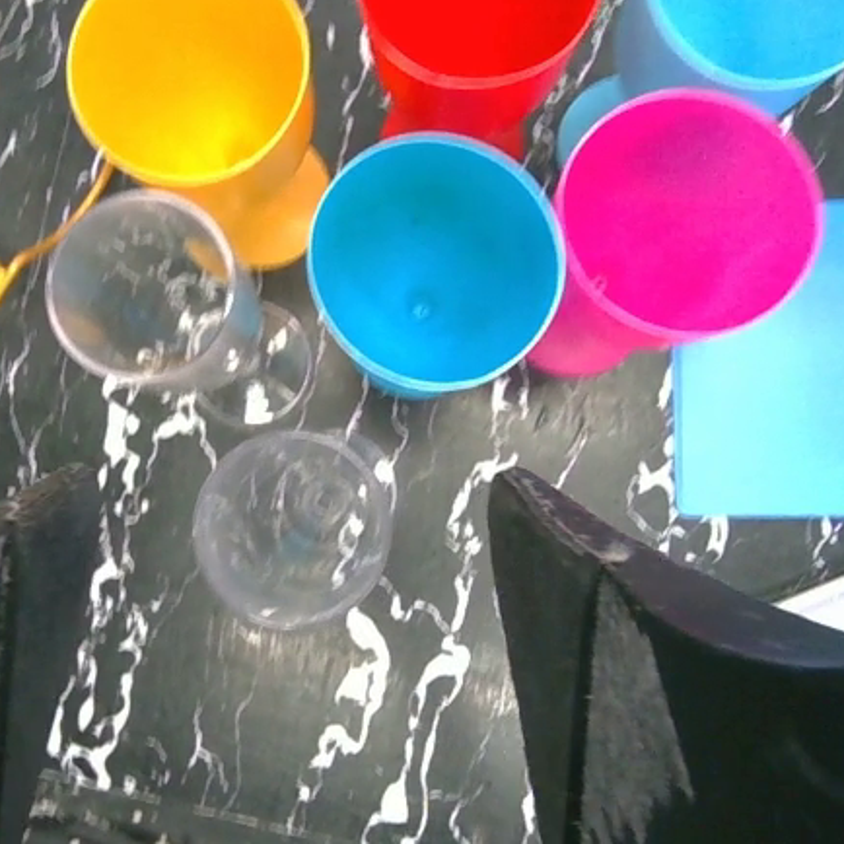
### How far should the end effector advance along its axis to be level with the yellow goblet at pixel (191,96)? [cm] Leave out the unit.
24

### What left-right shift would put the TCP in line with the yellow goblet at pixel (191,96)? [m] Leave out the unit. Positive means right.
-0.05

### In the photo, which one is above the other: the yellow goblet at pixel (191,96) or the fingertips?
the yellow goblet at pixel (191,96)

